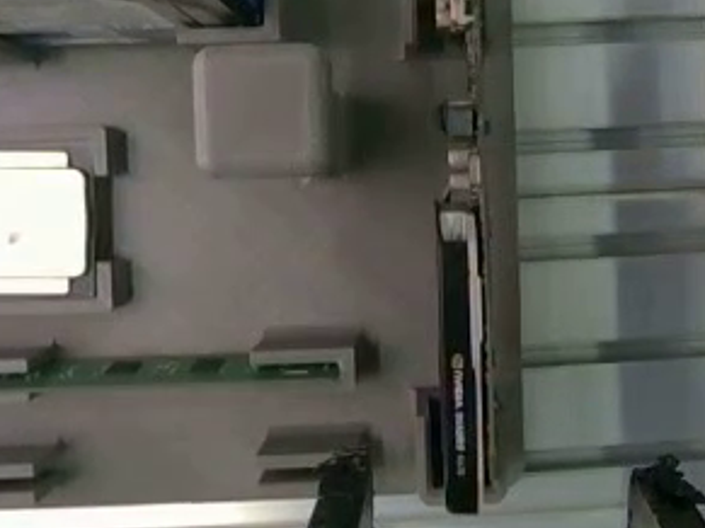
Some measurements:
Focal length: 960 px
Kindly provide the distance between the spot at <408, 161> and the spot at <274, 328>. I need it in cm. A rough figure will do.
About 8 cm.
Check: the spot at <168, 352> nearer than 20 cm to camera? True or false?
False
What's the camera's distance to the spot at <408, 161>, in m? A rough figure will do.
Depth: 0.35 m.
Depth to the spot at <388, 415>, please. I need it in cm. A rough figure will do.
Maybe 36 cm.
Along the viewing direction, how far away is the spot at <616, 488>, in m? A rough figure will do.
Roughly 0.36 m.
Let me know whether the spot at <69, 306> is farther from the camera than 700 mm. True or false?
False
